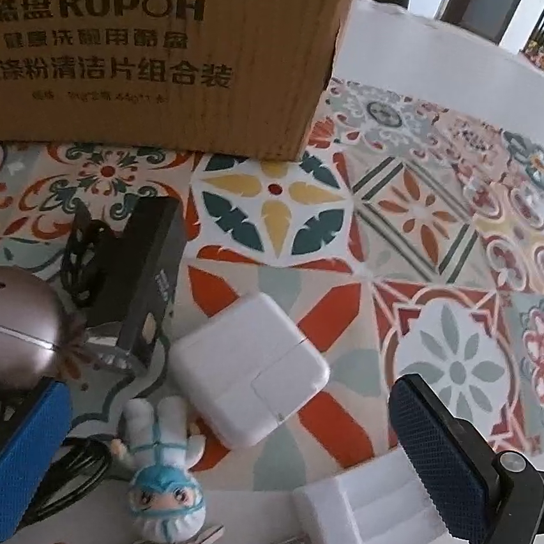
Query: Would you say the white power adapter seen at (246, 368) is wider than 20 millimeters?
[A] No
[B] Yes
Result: B
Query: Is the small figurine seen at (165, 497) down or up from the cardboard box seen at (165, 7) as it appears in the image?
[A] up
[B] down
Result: B
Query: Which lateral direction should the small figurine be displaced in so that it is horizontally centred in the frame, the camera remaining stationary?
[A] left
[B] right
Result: B
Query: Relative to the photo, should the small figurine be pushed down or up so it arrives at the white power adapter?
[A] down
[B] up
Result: B
